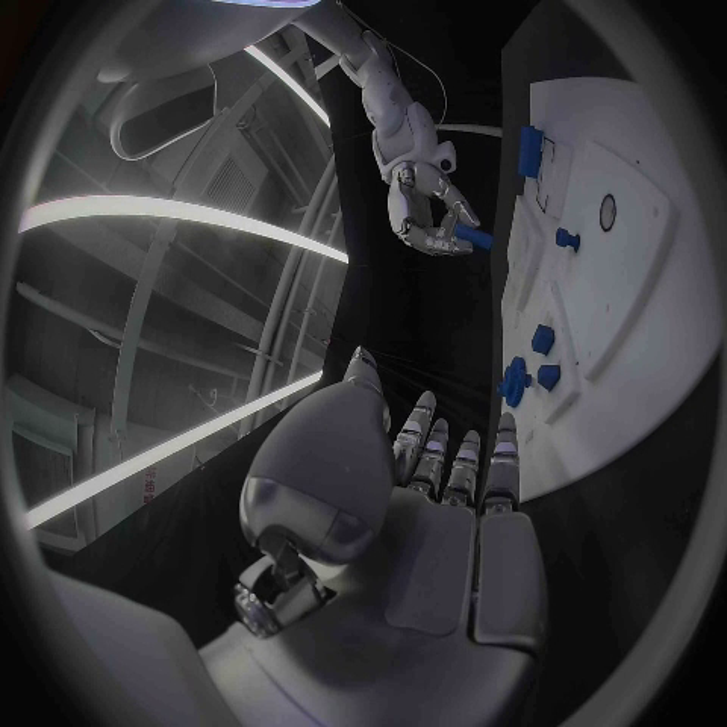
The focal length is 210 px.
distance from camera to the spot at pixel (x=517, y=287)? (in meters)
0.26 meters.
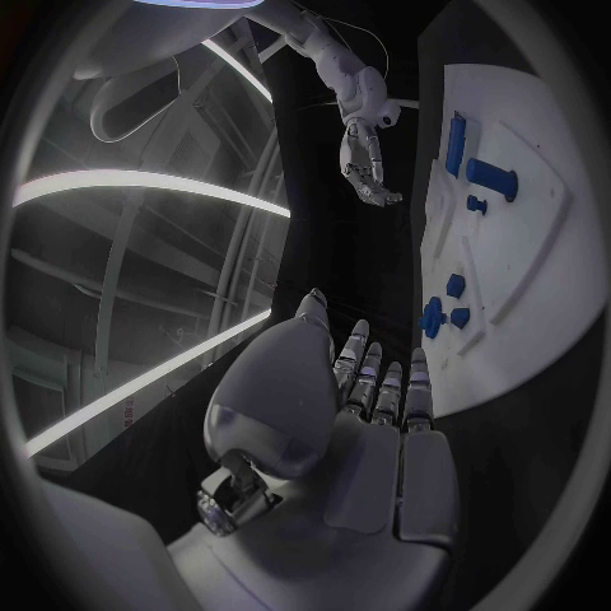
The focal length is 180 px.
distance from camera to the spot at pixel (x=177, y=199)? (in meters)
1.66 meters.
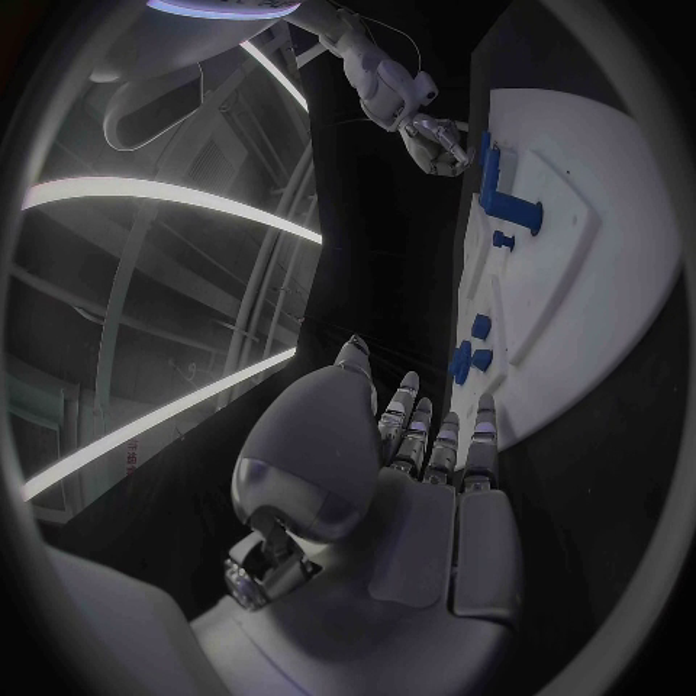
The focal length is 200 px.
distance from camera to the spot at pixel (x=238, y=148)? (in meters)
1.83 meters.
